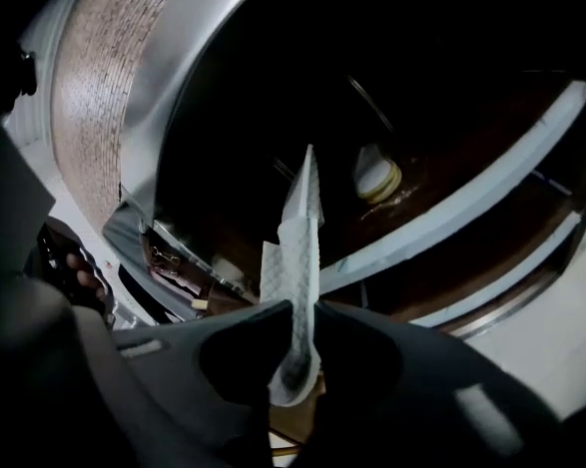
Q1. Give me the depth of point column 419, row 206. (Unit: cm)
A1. 13.9 cm from the camera.

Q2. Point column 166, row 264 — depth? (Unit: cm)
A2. Depth: 29.4 cm.

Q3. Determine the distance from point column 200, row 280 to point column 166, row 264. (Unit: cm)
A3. Estimated: 9.0 cm.

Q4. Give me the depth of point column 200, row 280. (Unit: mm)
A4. 313 mm.

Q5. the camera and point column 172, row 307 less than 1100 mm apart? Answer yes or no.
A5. yes

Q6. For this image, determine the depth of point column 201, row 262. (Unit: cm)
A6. Approximately 19.5 cm.

